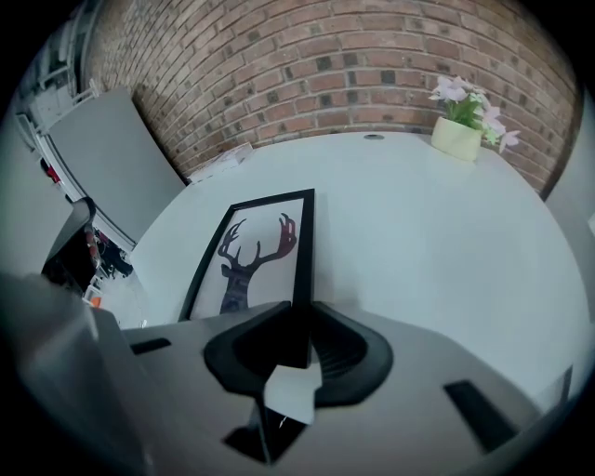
From the camera's point of view, which is nearer: the point at (296, 155) or the point at (181, 311)? Answer: The point at (181, 311)
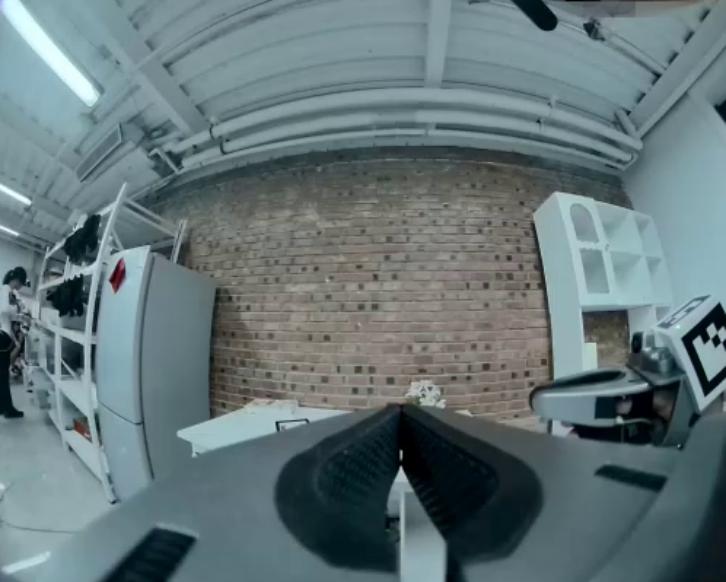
From the camera's point of view, which is nearer: the point at (382, 378) or the point at (286, 250)? Answer: The point at (382, 378)
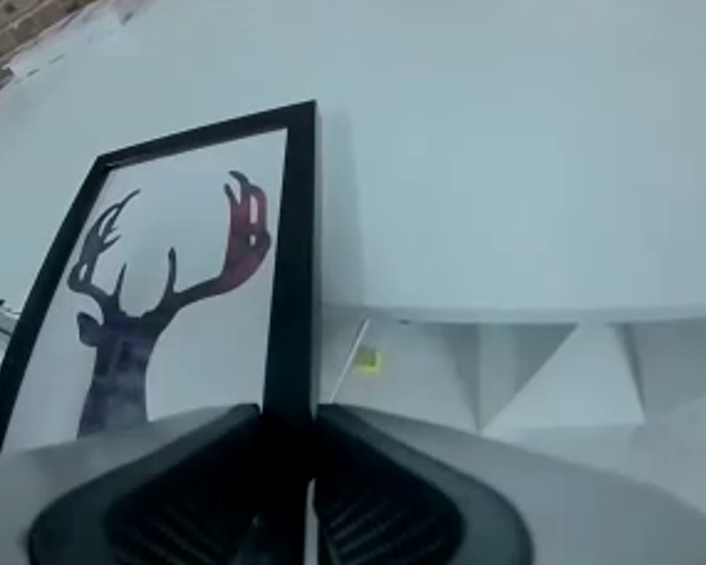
From the camera's point of view, which is nearer: the point at (578, 276) or the point at (92, 6)? Answer: The point at (578, 276)
